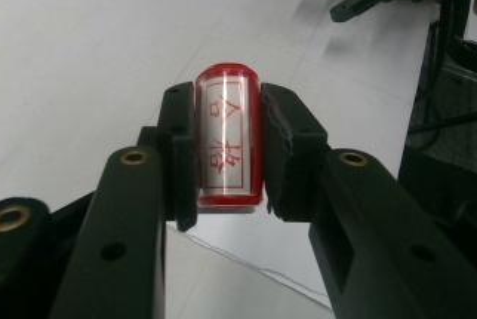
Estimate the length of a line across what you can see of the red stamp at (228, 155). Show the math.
Actual size ≈ 4.8 cm
Edge pixels: (226, 62), (230, 209)
Apparent size = √((230 − 226)² + (209 − 62)²) = 147 px
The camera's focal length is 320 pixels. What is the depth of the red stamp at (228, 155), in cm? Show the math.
Distance from the camera = focal length × actual size ÷ apparent size = 320 × 4.8 ÷ 147 = 10.4 cm
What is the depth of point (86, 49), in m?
0.301
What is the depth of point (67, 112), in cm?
26.8
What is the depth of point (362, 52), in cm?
32.0
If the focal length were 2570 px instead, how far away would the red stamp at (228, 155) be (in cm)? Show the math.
Distance from the camera = focal length × actual size ÷ apparent size = 2570 × 4.8 ÷ 147 = 83.9 cm
